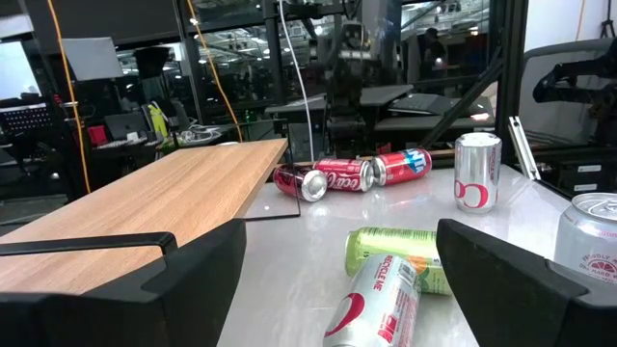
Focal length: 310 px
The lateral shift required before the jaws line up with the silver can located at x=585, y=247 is 19.9 centimeters to the right.
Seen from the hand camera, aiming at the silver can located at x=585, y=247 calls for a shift down.
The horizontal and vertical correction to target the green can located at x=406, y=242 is 9.3 centimeters to the right and 12.7 centimeters down.
